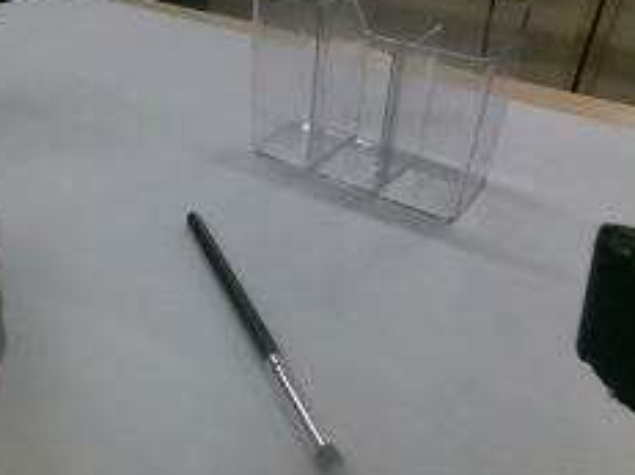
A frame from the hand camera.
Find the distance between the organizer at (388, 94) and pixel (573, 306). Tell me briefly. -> Best guess: 12.2 centimetres.
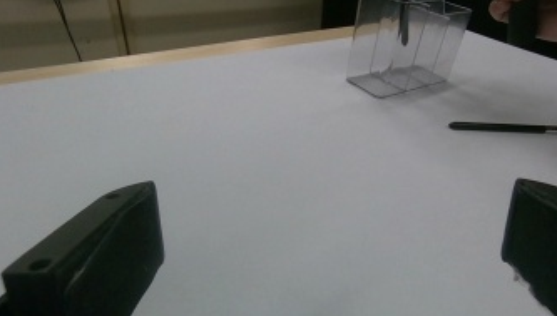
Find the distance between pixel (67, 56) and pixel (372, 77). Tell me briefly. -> Best guess: 127.9 centimetres.
